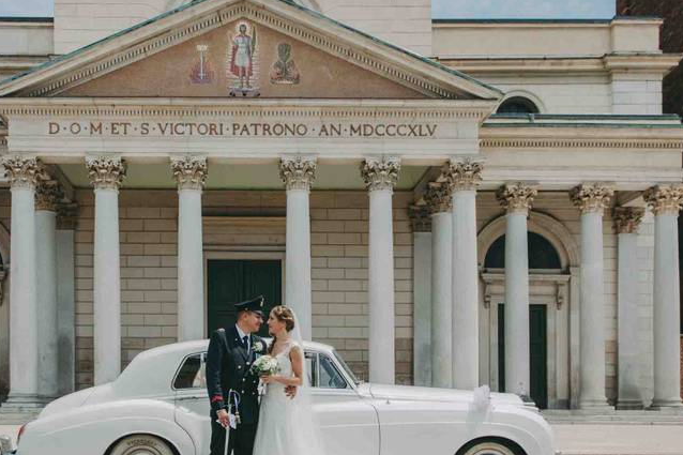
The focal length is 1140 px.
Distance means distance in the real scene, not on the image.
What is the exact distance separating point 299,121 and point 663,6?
15.8 m

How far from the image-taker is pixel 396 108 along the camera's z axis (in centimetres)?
2649

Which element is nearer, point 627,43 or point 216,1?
point 216,1

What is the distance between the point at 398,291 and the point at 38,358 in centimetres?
975

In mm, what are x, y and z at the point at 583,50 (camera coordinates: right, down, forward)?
(6927, -5046, 32599)

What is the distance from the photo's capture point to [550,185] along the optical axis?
95.1 ft

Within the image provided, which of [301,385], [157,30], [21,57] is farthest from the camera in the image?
[21,57]

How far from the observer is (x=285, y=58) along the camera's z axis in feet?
86.9

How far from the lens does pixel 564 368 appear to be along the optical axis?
32.0m

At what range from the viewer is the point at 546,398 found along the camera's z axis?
105 ft

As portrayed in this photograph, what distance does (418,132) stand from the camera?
2663 centimetres

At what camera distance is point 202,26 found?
85.9 feet

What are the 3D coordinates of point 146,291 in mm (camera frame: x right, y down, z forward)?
(-5355, 1759, 31393)

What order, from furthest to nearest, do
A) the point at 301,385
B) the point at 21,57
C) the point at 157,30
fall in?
the point at 21,57 → the point at 157,30 → the point at 301,385

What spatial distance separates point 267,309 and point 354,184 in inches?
163

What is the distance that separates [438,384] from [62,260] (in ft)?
34.6

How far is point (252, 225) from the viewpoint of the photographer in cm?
3175

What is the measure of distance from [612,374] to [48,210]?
1562 cm

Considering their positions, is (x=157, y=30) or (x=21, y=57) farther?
(x=21, y=57)

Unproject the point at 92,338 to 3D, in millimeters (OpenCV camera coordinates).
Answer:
(-6690, 2991, 30809)

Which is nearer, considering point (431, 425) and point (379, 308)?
point (431, 425)

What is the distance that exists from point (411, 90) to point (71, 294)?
36.0 ft

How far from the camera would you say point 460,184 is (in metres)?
26.6
